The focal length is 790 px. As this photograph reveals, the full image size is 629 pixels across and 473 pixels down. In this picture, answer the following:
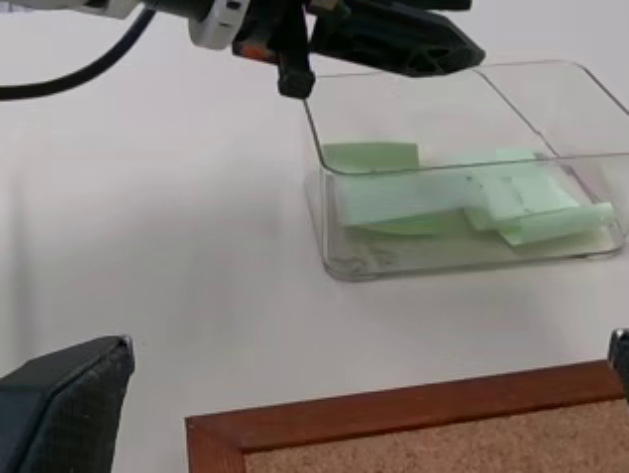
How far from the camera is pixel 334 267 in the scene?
0.351 meters

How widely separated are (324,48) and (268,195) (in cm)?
11.4

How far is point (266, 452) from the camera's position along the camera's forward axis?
0.830ft

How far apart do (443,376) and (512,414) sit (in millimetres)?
35

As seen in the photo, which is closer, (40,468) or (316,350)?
(40,468)

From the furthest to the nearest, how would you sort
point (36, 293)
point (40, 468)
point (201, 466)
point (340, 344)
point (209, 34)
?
point (36, 293)
point (340, 344)
point (209, 34)
point (201, 466)
point (40, 468)

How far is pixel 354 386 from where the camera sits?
28.9 cm

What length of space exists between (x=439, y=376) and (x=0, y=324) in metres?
0.187

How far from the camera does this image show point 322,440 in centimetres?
25.8

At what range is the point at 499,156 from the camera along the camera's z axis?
1.395ft

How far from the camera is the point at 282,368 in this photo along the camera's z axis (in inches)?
11.78

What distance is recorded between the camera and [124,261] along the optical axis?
364mm

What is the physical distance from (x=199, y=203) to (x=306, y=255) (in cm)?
7.2

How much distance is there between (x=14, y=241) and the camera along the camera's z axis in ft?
1.248

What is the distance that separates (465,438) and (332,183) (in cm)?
12.8

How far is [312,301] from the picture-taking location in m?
0.336

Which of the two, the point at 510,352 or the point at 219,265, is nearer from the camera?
the point at 510,352

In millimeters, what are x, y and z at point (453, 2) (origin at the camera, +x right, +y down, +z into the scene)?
(58, -97, 333)

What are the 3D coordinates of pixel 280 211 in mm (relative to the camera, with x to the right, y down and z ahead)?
(-17, -12, 395)

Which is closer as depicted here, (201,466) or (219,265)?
(201,466)

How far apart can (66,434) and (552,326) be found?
0.904 ft

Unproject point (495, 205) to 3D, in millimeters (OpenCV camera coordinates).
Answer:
(83, -14, 360)

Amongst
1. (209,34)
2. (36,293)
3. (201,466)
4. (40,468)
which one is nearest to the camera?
(40,468)
